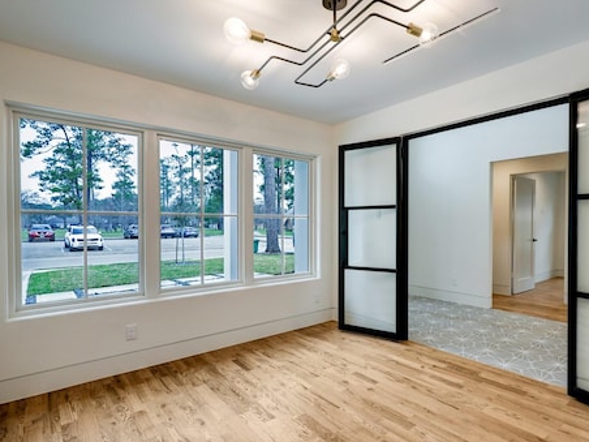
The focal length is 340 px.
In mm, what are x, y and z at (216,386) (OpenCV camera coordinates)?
(-608, 1356, 2856)

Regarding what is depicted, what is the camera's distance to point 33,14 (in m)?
2.48

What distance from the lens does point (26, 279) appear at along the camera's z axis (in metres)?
3.04

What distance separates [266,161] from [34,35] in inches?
87.1

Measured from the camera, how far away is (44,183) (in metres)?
3.13

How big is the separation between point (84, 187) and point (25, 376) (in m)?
1.54

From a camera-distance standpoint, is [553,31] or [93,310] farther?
[93,310]

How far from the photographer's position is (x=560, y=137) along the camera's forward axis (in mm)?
4299

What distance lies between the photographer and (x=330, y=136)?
4666 millimetres

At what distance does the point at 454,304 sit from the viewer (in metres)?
5.24

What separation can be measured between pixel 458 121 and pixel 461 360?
2.32 meters

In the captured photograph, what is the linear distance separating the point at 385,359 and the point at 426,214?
3.45 meters

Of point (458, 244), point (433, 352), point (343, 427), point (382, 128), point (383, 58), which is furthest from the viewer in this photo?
point (458, 244)

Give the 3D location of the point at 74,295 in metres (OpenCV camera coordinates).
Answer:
(-1.84, 0.64, 3.20)

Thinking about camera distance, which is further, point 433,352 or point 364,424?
point 433,352

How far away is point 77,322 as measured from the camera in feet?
10.00

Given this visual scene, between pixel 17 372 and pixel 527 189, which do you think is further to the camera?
pixel 527 189

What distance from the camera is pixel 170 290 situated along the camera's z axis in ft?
11.8

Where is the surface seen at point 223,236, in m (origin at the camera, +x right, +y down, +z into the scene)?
(-0.76, 0.18, 3.96)

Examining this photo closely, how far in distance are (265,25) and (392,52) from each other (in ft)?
3.24

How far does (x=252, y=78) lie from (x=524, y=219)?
595cm

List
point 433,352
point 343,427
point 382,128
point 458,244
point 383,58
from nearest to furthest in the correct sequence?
point 343,427 < point 383,58 < point 433,352 < point 382,128 < point 458,244

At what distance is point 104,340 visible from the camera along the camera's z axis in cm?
315
